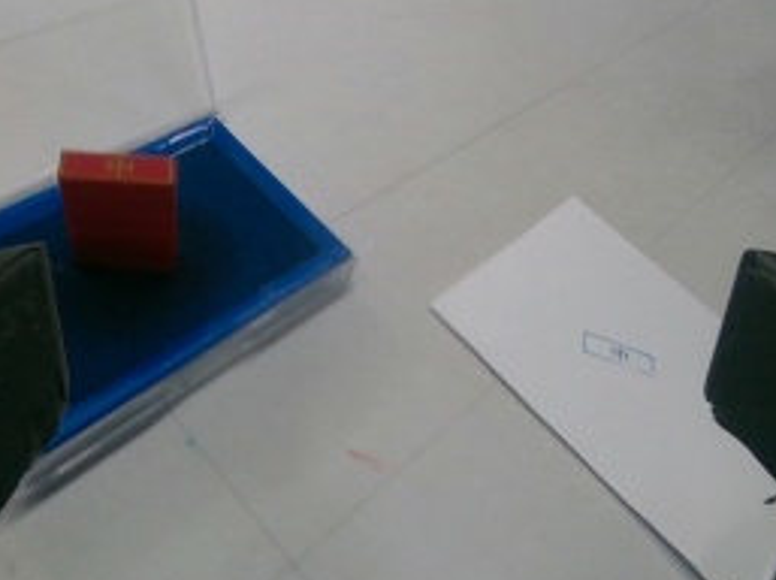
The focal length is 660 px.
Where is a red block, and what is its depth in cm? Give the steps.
Pixel: (119, 206)
Opposite edges: (64, 211), (176, 211)
Size in the image = 176 - 64 = 112 px
True size ~ 3.2 cm
Distance = focal length * true size / size in the image = 660 * 3.2 / 112 = 18.9 cm
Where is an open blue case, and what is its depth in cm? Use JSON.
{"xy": [267, 252], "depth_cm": 23.5}
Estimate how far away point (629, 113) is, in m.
0.348
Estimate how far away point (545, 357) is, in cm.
25.2
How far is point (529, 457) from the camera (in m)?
0.230
